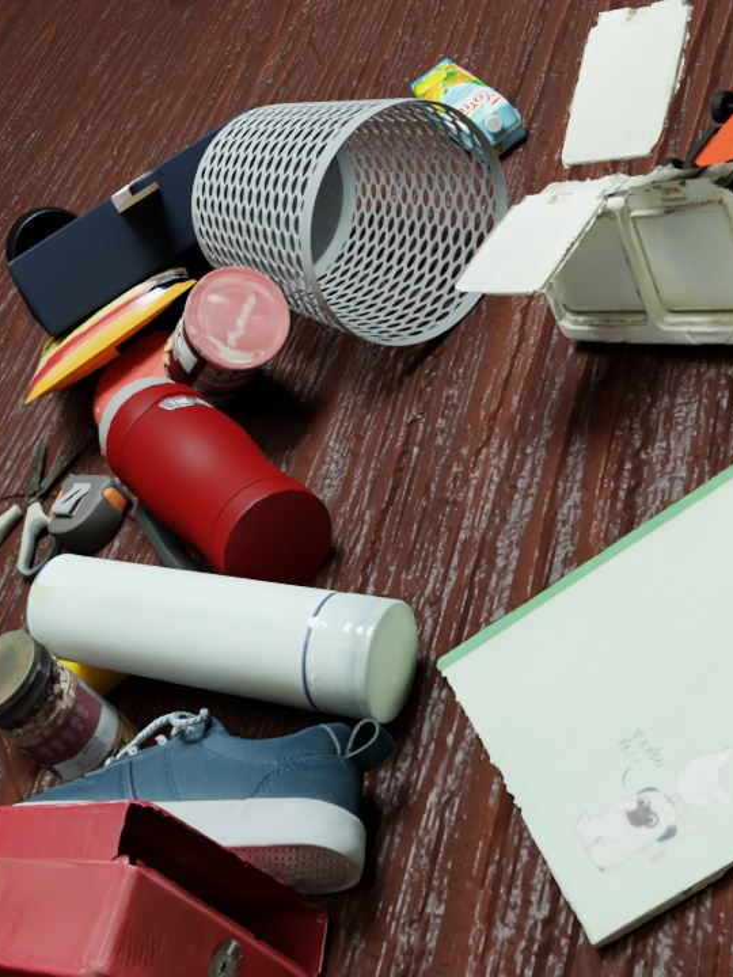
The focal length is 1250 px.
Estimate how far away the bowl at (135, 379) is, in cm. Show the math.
Edges: (168, 333), (102, 453)
Real span across the view: about 10.8 cm
Span in pixels = sqrt((168 - 102)^2 + (453 - 333)^2) = 137 px
Distance = focal length * real span / span in pixels = 1250 * 10.8 / 137 = 98.5 cm
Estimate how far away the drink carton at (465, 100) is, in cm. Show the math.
Edges: (425, 73), (523, 140)
Real span across the view: about 9.2 cm
Span in pixels = sqrt((523 - 425)^2 + (140 - 73)^2) = 119 px
Distance = focal length * real span / span in pixels = 1250 * 9.2 / 119 = 96.6 cm
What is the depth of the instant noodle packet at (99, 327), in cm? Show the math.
Edges: (27, 391), (194, 280)
Real span across the view: about 16.9 cm
Span in pixels = sqrt((194 - 27)^2 + (391 - 280)^2) = 201 px
Distance = focal length * real span / span in pixels = 1250 * 16.9 / 201 = 105.1 cm
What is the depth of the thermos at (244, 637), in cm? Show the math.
Edges: (25, 608), (415, 664)
Real span across the view: about 22.4 cm
Span in pixels = sqrt((415 - 25)^2 + (664 - 608)^2) = 394 px
Distance = focal length * real span / span in pixels = 1250 * 22.4 / 394 = 71.1 cm
